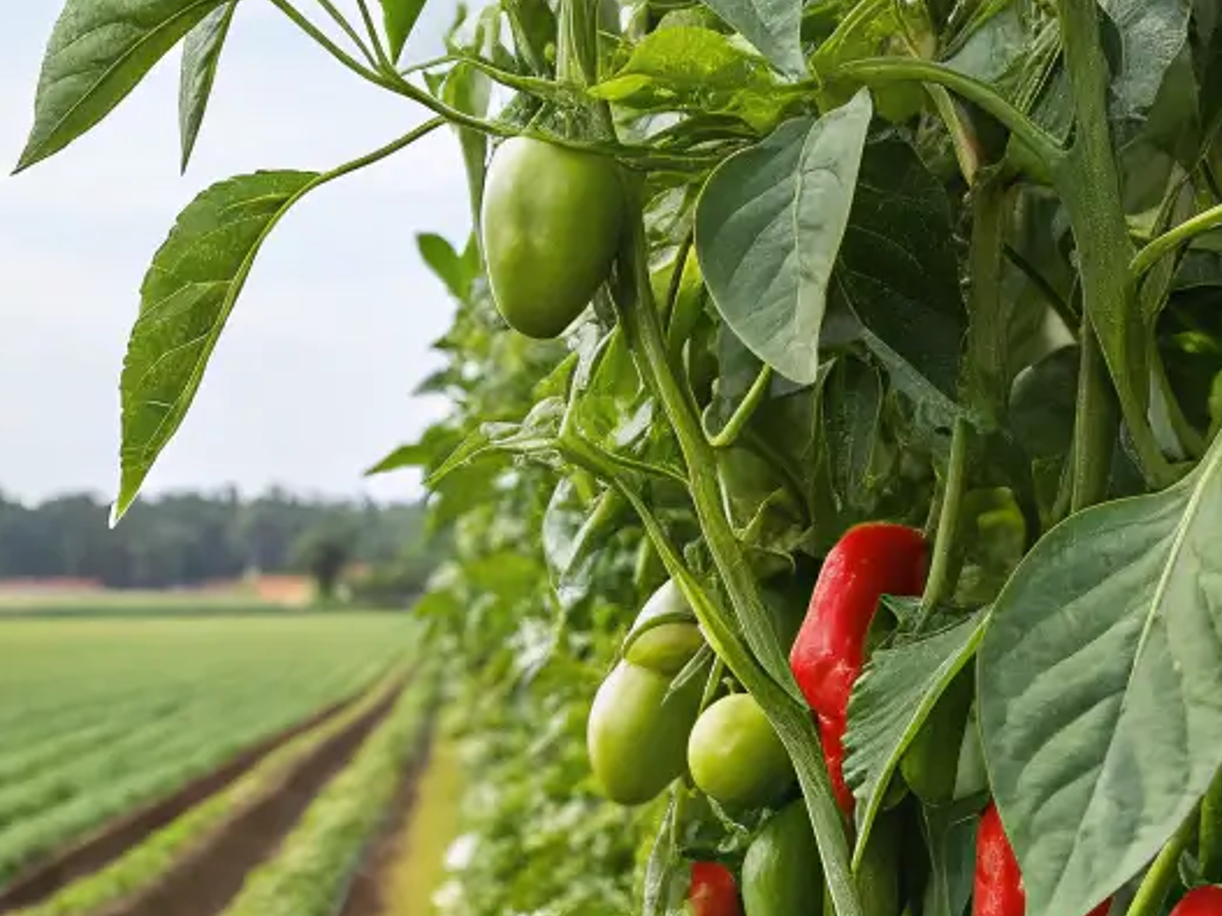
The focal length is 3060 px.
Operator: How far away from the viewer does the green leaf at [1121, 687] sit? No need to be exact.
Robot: 69 cm
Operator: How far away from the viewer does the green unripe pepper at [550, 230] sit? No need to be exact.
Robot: 82 cm
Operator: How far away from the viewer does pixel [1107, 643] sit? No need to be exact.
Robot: 70 cm
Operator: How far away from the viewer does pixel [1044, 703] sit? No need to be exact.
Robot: 70 cm
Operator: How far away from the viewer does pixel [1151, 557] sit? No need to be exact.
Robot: 71 cm
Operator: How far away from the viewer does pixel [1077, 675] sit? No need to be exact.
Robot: 70 cm
